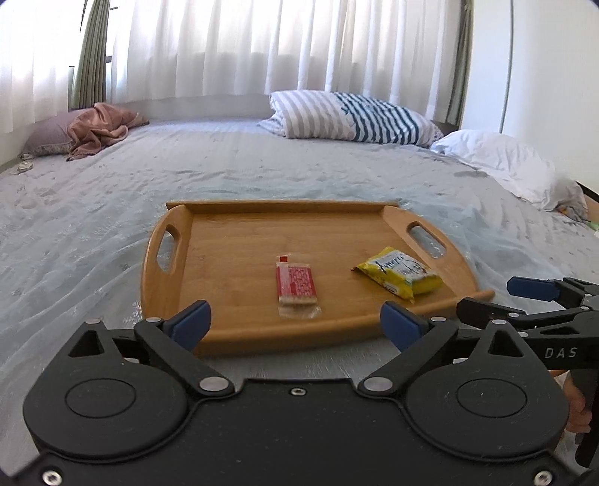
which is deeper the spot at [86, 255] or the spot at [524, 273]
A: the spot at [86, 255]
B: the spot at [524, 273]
B
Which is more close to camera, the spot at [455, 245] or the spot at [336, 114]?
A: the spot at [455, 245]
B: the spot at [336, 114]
A
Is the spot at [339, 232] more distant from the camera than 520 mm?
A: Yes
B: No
B
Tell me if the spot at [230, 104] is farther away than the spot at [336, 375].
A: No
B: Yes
B
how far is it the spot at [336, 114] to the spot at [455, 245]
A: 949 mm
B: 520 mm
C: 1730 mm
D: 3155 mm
A
